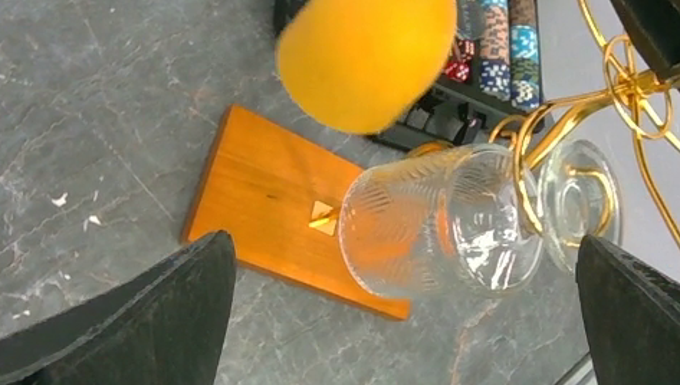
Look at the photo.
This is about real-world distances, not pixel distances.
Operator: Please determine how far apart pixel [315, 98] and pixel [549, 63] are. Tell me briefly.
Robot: The Euclidean distance from pixel [315, 98] to pixel [549, 63] measures 60.1 centimetres.
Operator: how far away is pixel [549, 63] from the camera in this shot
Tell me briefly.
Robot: The depth of pixel [549, 63] is 82.4 centimetres.
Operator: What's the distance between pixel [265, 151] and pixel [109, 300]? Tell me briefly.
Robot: Pixel [265, 151] and pixel [109, 300] sit about 41.6 centimetres from each other.
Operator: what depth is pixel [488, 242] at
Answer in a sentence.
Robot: Seen from the camera, pixel [488, 242] lies at a depth of 24.7 centimetres.
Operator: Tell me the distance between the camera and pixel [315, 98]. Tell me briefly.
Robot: The z-distance from the camera to pixel [315, 98] is 32.0 centimetres.
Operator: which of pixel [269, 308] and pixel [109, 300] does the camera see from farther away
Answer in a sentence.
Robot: Looking at pixel [269, 308] and pixel [109, 300], the one further back is pixel [269, 308].
